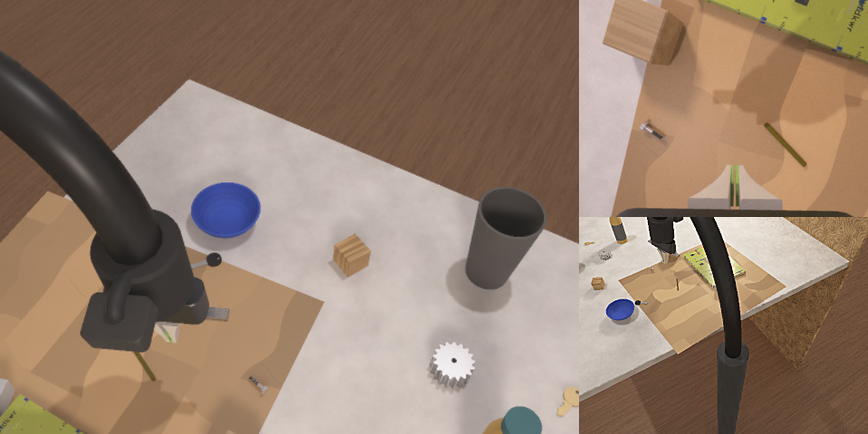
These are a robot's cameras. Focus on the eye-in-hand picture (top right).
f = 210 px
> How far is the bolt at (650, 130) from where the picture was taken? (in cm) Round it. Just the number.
21
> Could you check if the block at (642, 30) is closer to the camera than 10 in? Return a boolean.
True
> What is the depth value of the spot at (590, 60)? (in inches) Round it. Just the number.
8
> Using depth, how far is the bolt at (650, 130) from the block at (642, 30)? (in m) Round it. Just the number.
0.09
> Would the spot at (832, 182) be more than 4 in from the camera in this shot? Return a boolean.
True
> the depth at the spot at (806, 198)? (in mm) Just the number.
211
